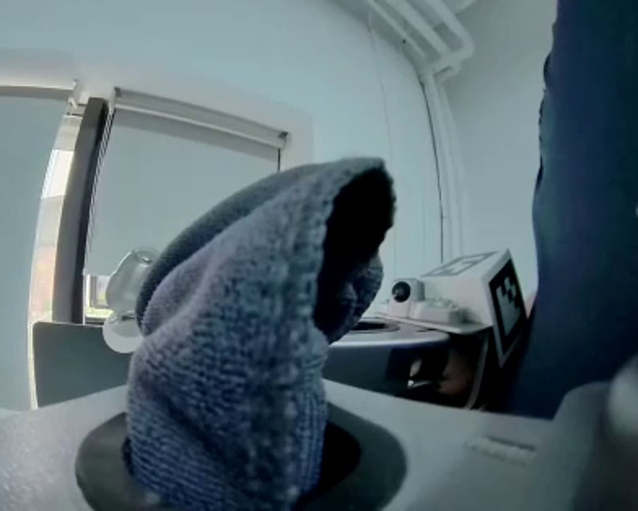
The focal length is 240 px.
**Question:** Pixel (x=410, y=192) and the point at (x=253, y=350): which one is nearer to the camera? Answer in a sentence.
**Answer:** Between the point at (x=253, y=350) and pixel (x=410, y=192), the nearer to the camera turns out to be the point at (x=253, y=350).

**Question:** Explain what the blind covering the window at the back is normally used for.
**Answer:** It is normally used to block out sunlight and give privacy.

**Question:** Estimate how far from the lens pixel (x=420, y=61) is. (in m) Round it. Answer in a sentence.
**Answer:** Pixel (x=420, y=61) is at a depth of 1.70 meters.

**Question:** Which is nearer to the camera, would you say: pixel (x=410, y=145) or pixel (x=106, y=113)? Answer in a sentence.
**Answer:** Looking at pixel (x=410, y=145) and pixel (x=106, y=113), the camera sits closer to pixel (x=106, y=113).

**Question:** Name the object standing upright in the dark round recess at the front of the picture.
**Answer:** It is a blue-grey knitted fabric item, possibly a beanie or a sock.

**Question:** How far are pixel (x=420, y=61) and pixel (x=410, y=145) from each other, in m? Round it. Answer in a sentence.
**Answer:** The Euclidean distance from pixel (x=420, y=61) to pixel (x=410, y=145) measures 0.95 meters.

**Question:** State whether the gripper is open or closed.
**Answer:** Can't tell from this view.

